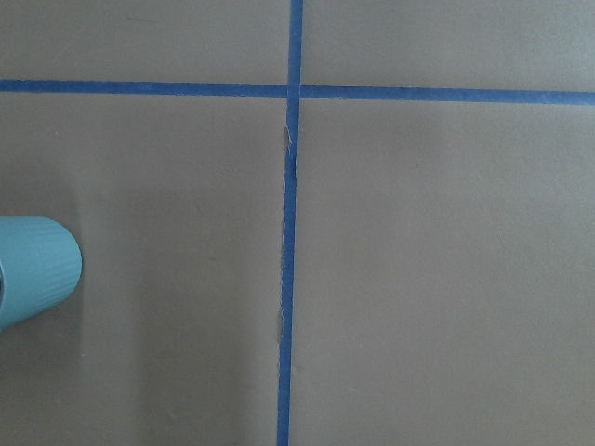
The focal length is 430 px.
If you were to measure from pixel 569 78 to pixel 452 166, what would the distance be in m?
0.116

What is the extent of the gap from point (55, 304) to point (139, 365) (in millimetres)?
83

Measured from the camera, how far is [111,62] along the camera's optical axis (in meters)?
0.350

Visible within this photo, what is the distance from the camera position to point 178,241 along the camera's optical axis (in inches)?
13.93

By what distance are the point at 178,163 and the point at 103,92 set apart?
0.084m

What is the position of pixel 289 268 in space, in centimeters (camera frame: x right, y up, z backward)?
(-0.7, -3.8, -35.3)

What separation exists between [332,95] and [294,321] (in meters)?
0.187

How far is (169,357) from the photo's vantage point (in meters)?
0.357

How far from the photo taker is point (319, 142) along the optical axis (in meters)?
0.348

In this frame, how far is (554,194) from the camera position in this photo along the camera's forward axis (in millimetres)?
346

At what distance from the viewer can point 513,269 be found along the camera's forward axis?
34.9 centimetres

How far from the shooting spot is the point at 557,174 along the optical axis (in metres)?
0.345

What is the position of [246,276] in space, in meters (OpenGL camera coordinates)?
(-0.043, -0.045, -0.353)

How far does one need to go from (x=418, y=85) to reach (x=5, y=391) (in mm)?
428

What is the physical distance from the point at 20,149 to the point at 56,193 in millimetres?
47

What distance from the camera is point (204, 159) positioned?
0.351m

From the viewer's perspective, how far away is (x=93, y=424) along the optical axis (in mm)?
360

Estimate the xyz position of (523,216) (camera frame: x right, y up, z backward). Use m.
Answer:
(0.182, 0.004, -0.347)
